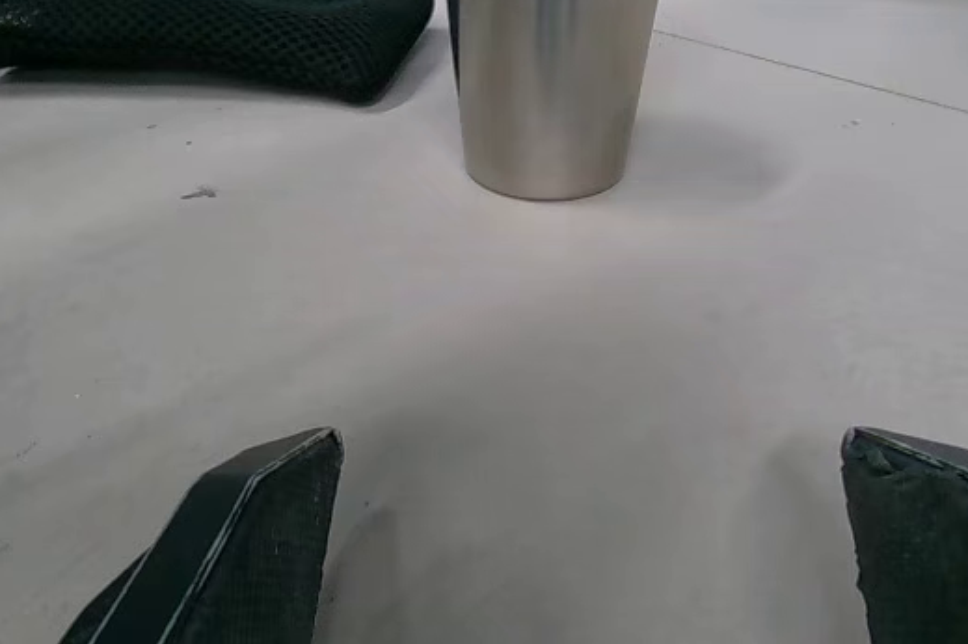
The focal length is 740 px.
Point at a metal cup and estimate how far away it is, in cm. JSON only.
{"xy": [550, 4], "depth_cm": 16.0}
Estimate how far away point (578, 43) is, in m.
0.164
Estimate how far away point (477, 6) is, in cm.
16.8
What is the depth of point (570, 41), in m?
0.164
